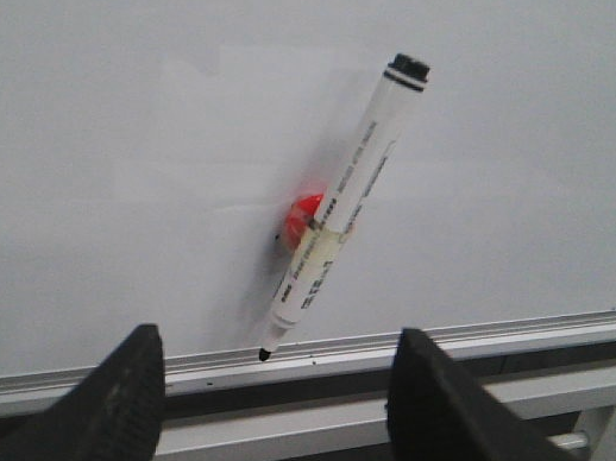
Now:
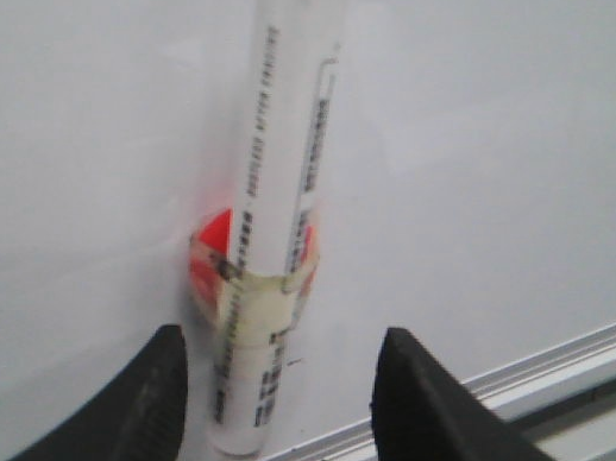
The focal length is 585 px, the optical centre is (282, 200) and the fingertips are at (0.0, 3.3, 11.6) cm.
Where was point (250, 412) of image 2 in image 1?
[301, 299]
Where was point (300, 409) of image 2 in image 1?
[310, 319]
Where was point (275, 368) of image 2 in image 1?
[321, 280]
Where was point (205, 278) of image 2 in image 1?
[296, 226]
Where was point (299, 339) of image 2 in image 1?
[332, 270]
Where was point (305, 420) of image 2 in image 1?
[310, 325]
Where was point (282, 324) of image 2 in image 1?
[331, 258]
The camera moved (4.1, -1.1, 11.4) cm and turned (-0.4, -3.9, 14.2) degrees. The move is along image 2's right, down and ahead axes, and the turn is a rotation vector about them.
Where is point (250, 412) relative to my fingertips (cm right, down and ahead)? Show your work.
In image 1: (301, 299)
Lens distortion: small
Corrected for the turn = (301, 299) rotated by (0.4, 3.9, -14.2) degrees = (364, 283)
Parallax in y = 283 - 412 = -129 px
Pixels from centre = 283 - 200 = 83 px
Depth = (focal length × move down - pixels from centre × move ahead) / parallax = (585 × (-1.1) - 83 × 11.4) / (-129) = (-643.5 - 946.2) / (-129) = -1589.7 / (-129) = 12.3 cm
Right of the camera = (x - centre x) × depth / focal length = (250 - 282) × 12.3 / 585 = -0.7 cm
Down from the camera = (y - centre y) × depth / focal length = (412 - 200) × 12.3 / 585 = 4.5 cm
From the fingertips = (right, down, depth) - fingertips = (-0.7, 4.5, 12.3) - (0.0, 3.3, 11.6) = (-0.7, 1.2, 0.7) cm
Is that point where the fingertips would close? maybe
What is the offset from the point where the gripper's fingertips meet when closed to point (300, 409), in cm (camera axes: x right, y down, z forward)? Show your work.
In image 1: (310, 319)
Lens distortion: small
Corrected for the turn = (310, 319) rotated by (0.4, 3.9, -14.2) degrees = (378, 300)
Parallax in y = 300 - 409 = -109 px
Pixels from centre = 300 - 200 = 100 px
Depth = (focal length × move down - pixels from centre × move ahead) / parallax = (585 × (-1.1) - 100 × 11.4) / (-109) = (-643.5 - 1140) / (-109) = -1783.5 / (-109) = 16.4 cm
Right of the camera = (x - centre x) × depth / focal length = (300 - 282) × 16.4 / 585 = 0.5 cm
Down from the camera = (y - centre y) × depth / focal length = (409 - 200) × 16.4 / 585 = 5.9 cm
From the fingertips = (right, down, depth) - fingertips = (0.5, 5.9, 16.4) - (0.0, 3.3, 11.6) = (0.5, 2.6, 4.8) cm
Is that point where the fingertips would close? no
